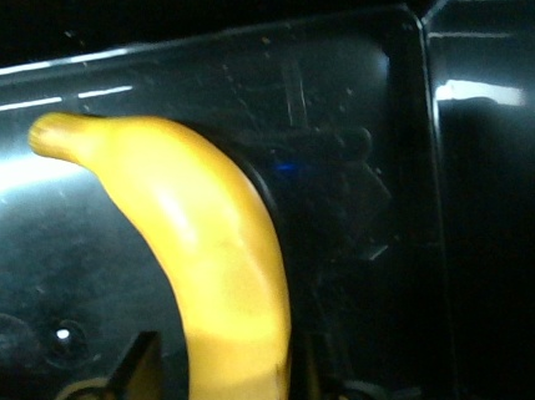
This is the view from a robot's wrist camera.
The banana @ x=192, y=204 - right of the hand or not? nope
